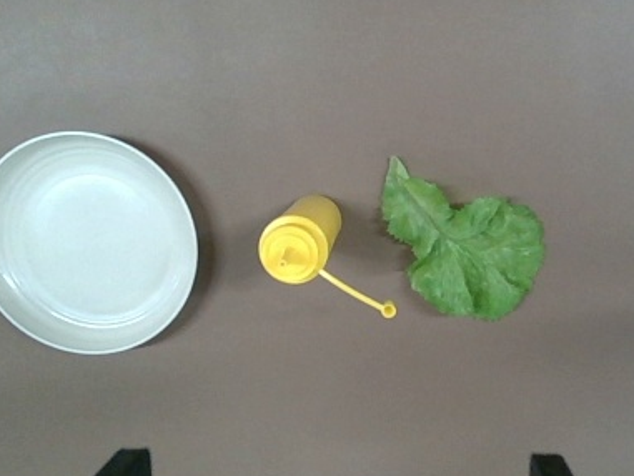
> If this photo were mirrored left-to-right, would the yellow squeeze bottle at [297, 240] appear on the right or left of the green lettuce leaf?
Right
> After turning this image a quarter turn clockwise, is the green lettuce leaf above or below the yellow squeeze bottle at [297, 240]?
Below
